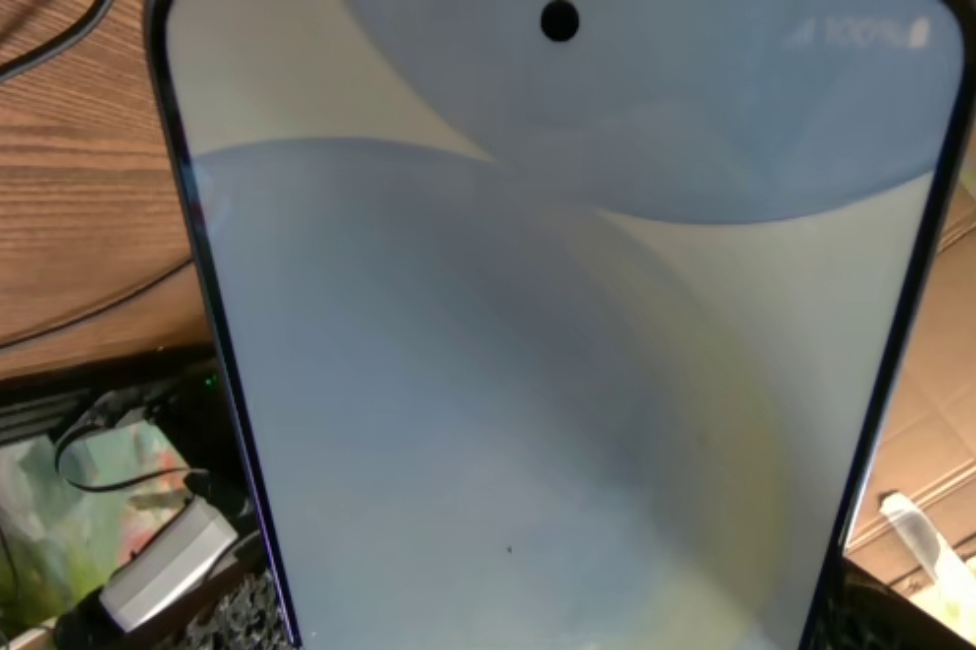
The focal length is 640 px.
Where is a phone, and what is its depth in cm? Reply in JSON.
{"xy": [565, 213], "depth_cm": 6.8}
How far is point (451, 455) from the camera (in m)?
0.08
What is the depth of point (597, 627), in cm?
9.3
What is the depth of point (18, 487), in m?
1.29
